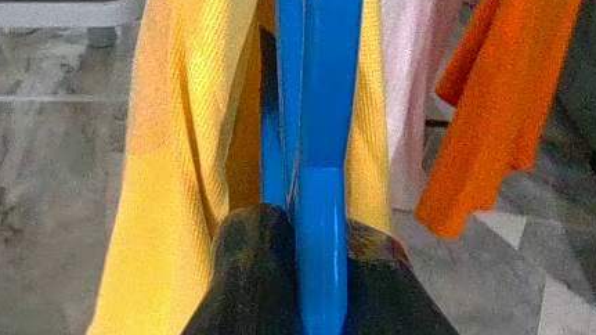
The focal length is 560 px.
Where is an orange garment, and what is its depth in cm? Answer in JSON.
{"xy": [509, 51], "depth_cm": 74.0}
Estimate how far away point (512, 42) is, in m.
0.735
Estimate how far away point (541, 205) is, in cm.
120.7
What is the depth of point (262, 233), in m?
0.079
